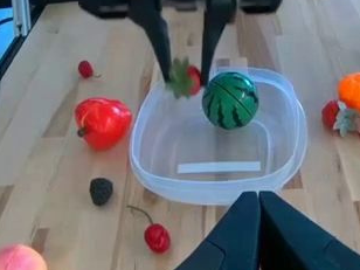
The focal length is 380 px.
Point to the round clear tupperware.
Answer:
[283, 159]

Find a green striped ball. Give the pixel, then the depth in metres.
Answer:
(228, 98), 0.383 metres

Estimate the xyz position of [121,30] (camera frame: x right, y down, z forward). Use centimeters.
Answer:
(-9.4, -17.6, 65.6)

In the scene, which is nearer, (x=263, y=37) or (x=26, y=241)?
(x=26, y=241)

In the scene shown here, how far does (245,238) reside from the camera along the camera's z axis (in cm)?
7.4

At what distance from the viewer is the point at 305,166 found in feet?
1.267

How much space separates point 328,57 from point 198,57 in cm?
18.9

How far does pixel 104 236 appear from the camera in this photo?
370mm

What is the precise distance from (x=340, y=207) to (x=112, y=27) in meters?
0.484

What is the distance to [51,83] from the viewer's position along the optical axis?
57.1 centimetres

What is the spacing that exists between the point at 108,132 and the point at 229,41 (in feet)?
0.839

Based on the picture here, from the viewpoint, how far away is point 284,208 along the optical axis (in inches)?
3.53

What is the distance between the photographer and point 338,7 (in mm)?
604

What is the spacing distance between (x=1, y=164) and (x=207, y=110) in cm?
25.1

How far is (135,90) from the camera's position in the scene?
0.526 meters

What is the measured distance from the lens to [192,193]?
357 mm

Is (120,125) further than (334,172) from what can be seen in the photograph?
Yes

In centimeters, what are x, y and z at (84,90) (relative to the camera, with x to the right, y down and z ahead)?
(-12.9, -6.1, 54.7)

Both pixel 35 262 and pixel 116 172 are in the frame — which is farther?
pixel 116 172
